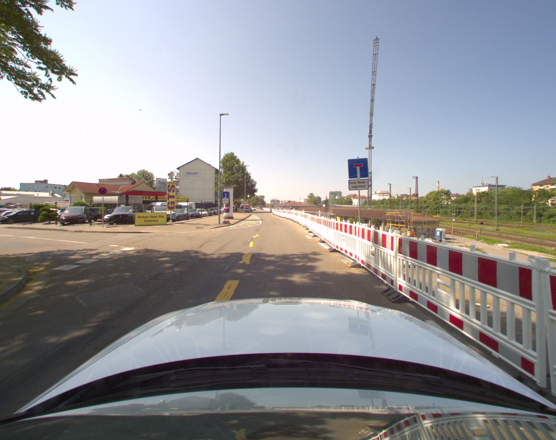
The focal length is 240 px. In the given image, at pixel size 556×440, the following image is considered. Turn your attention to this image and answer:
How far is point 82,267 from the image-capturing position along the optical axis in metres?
6.43

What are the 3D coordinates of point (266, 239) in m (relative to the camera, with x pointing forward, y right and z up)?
(11.61, -0.56, -0.90)

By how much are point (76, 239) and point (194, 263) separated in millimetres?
9694

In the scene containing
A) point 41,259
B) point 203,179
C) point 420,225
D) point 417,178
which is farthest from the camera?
point 417,178

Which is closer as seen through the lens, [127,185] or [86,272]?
[86,272]

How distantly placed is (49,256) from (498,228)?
100291 millimetres

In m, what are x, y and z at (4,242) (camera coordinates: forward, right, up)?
(11.69, -13.07, -1.03)

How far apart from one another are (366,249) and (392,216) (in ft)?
172

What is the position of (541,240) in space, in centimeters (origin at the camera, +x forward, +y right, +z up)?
(5321, 5771, -438)

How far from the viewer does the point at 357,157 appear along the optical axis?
7.53 metres

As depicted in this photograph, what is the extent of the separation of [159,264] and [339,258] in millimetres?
5091

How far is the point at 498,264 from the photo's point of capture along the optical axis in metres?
20.0

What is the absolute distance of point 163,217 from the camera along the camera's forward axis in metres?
20.9

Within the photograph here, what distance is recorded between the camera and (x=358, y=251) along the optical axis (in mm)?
6172

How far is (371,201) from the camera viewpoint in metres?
77.0

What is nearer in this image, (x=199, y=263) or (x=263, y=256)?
(x=199, y=263)

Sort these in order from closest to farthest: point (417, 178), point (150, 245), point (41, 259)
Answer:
point (41, 259), point (150, 245), point (417, 178)

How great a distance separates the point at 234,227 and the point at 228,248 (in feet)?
36.2

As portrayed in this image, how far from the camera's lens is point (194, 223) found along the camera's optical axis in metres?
22.0

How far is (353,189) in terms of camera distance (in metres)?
7.41

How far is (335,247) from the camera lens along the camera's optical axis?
8.28 metres

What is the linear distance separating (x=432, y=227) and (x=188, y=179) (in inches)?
2372

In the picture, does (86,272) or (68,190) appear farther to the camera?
(68,190)
